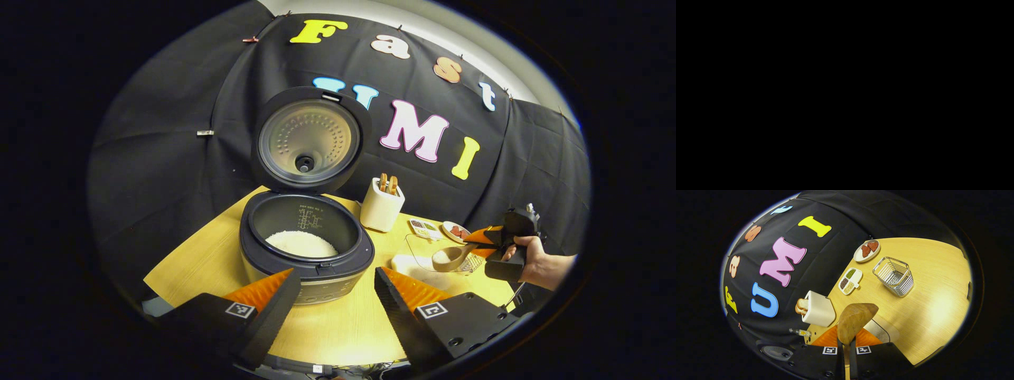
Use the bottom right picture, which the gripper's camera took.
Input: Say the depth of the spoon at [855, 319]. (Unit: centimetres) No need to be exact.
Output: Approximately 9 cm
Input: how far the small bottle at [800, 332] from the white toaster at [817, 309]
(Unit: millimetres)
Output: Approximately 373 mm
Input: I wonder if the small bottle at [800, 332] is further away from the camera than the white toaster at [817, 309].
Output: Yep
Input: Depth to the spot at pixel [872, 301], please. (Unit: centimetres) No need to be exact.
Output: Approximately 31 cm
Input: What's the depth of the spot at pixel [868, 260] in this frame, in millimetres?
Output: Approximately 434 mm
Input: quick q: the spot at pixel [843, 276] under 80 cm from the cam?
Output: Yep
